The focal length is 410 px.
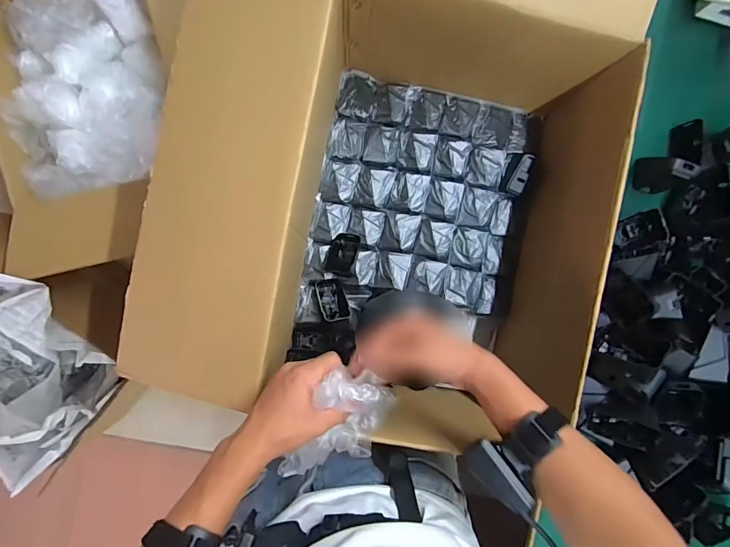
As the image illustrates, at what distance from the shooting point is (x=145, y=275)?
1.652 feet

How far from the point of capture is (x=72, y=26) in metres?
0.890

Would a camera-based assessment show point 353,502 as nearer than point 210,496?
No

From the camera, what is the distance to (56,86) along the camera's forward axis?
0.869 metres

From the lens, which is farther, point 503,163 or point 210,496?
point 503,163

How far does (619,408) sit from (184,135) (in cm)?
61.4

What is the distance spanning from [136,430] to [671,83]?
1473 millimetres

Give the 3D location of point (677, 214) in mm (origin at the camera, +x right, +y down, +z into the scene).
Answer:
(395, -75, 510)

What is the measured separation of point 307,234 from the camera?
2.187 ft

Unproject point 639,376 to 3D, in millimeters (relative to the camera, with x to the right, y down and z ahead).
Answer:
(307, 115, 451)

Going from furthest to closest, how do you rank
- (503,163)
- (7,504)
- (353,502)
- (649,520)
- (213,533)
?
1. (7,504)
2. (503,163)
3. (353,502)
4. (213,533)
5. (649,520)

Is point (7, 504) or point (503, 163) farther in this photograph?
point (7, 504)

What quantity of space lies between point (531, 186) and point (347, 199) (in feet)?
1.018

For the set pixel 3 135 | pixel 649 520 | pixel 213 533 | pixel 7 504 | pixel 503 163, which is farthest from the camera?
pixel 7 504

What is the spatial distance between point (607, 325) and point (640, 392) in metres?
0.080

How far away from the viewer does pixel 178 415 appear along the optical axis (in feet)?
3.988

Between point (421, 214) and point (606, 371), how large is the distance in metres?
0.357

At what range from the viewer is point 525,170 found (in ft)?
2.144

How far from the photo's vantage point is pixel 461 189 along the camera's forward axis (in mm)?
688

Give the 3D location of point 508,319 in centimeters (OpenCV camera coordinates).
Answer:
(25.6, 8.2, 72.2)

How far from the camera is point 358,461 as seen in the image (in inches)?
19.87

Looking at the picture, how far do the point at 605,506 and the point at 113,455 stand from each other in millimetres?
1351

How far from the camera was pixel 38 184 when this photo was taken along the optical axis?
88.2cm
